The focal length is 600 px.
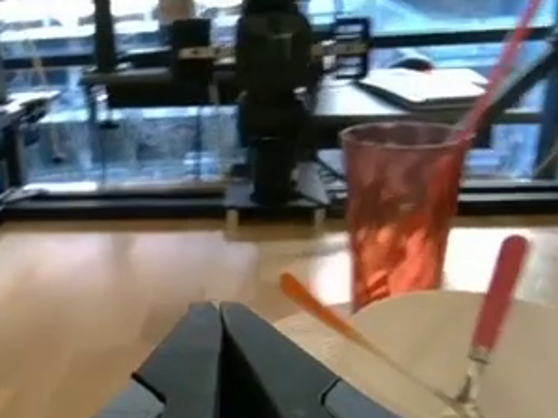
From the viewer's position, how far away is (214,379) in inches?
2.86

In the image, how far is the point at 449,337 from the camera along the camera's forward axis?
37.6cm

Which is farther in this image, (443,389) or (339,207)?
(339,207)

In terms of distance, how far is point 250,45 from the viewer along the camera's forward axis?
55.6 centimetres

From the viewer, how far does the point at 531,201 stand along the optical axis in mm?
782

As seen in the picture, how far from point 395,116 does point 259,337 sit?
0.963 meters

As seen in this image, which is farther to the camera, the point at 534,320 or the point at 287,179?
the point at 287,179

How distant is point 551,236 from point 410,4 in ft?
9.187

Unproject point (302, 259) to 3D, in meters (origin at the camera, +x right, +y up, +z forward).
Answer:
(0.021, -0.053, 0.643)

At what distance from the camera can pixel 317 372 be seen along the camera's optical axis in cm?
7.7

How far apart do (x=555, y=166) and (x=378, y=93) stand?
0.428 metres

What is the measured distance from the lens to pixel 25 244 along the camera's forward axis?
681 millimetres

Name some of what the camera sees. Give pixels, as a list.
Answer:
- orange-handled utensil (320, 313)

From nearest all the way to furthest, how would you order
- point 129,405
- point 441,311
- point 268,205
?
1. point 129,405
2. point 441,311
3. point 268,205

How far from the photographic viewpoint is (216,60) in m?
0.585

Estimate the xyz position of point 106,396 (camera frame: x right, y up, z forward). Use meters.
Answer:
(-0.120, -0.132, 0.404)

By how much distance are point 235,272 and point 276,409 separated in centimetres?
54.5

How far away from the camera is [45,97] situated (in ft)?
7.372
